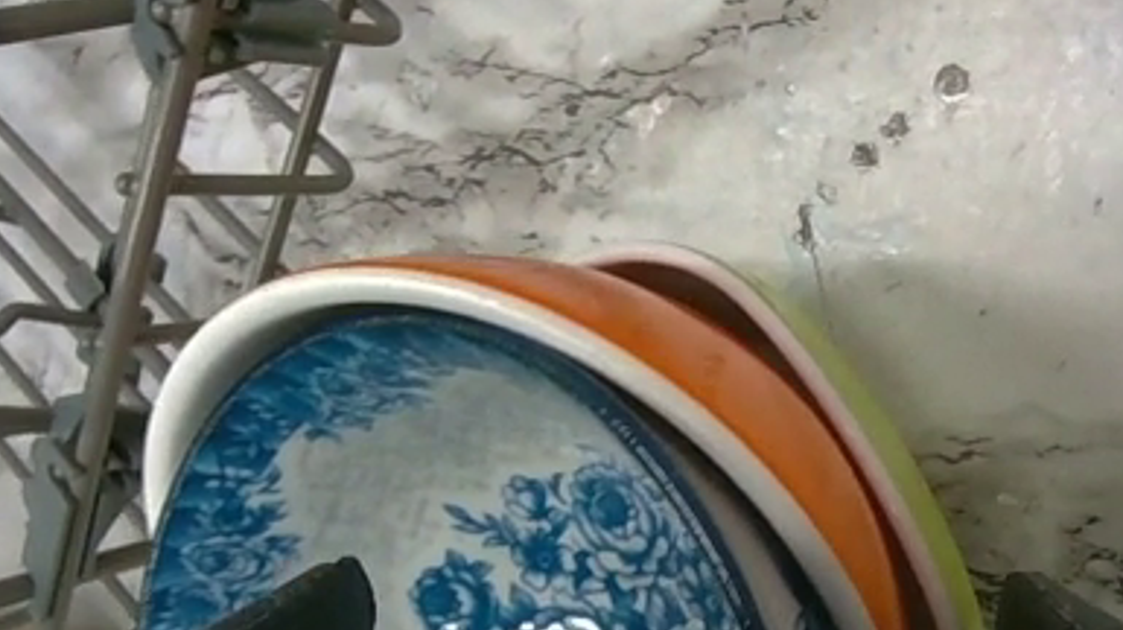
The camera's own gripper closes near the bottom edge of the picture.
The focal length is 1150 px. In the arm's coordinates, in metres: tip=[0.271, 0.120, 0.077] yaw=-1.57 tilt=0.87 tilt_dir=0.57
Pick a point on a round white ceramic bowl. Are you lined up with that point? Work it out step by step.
Round white ceramic bowl: pixel (255, 325)
Going straight down, the gripper lands at: (892, 504)
Gap right in the image ≈ -0.042 m
Gap up in the image ≈ 0.037 m
Image right, in the arm's axes = (cos(yaw), sin(yaw)) = (cos(-1.57), sin(-1.57)) = (0.001, -1.000)
Image up, in the arm's axes = (-sin(yaw), cos(yaw)) = (1.000, 0.001)
Move = gap right · image right + gap up · image up = -0.042 · (0.001, -1.000) + 0.037 · (1.000, 0.001) = (0.037, 0.042) m
Goal = tip + move = (0.271, 0.120) + (0.037, 0.042) = (0.308, 0.162) m
Distance to move = √(0.037² + 0.042²) = 0.056 m
Lined up (within 0.02 m)? 0.056 ≥ 0.02, so no
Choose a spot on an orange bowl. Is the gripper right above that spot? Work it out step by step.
Orange bowl: pixel (695, 354)
Going straight down, the gripper lands at: (892, 504)
Gap right in the image ≈ 0.011 m (measured parallel to the ground, though from here the point appears left of the landing spot)
Gap up in the image ≈ 0.034 m
Image right, in the arm's axes = (cos(yaw), sin(yaw)) = (cos(-1.57), sin(-1.57)) = (0.001, -1.000)
Image up, in the arm's axes = (-sin(yaw), cos(yaw)) = (1.000, 0.001)
Move = gap right · image right + gap up · image up = 0.011 · (0.001, -1.000) + 0.034 · (1.000, 0.001) = (0.034, -0.011) m
Goal = tip + move = (0.271, 0.120) + (0.034, -0.011) = (0.305, 0.109) m
Distance to move = √(0.034² + (-0.011)²) = 0.036 m
Lined up (within 0.02 m)? 0.036 ≥ 0.02, so no
